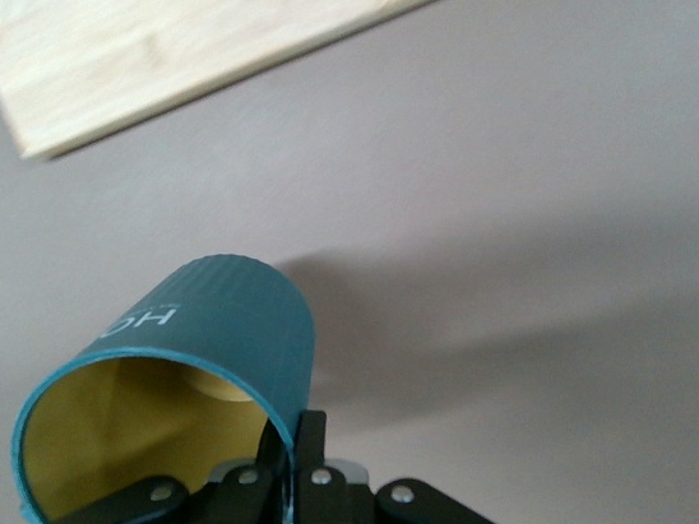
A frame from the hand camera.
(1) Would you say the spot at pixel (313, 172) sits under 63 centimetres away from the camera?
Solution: Yes
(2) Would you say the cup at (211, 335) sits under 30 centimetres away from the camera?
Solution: Yes
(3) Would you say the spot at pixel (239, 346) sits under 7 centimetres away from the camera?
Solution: No
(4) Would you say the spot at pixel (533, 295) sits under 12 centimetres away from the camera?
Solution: No
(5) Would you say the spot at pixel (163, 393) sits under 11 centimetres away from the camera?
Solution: No
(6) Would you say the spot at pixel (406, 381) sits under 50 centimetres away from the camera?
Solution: Yes
